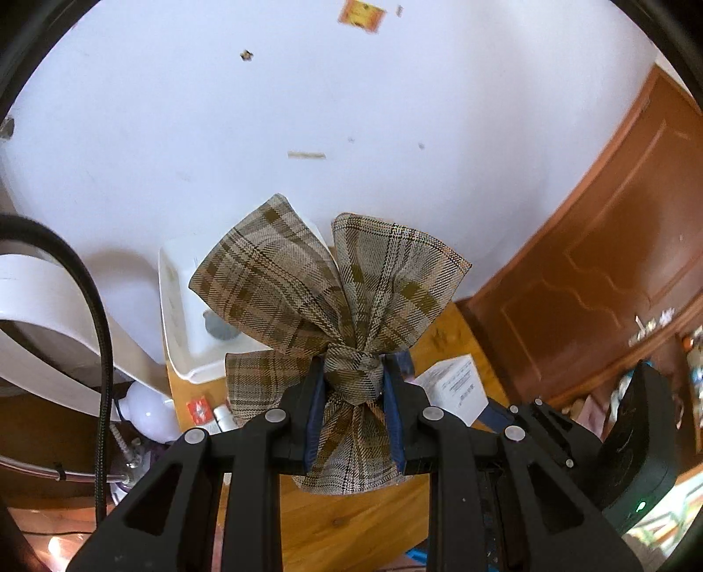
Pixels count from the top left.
In this picture, how far from the camera is point (240,311) in cm?
Approximately 12.4 centimeters.
Give the depth of point (342,366) relative to the camera. Give it in cm.
Approximately 11.3 centimeters.
At what distance from the camera does point (362,318) appear in cm?
Approximately 12.0 centimeters.
Find the real distance, not the image one, between point (342,366) and point (362,318). Give it in cm.
Approximately 2.3 centimeters.
Is point (376,329) at a shallower depth than point (241,347)? Return a boolean.
True
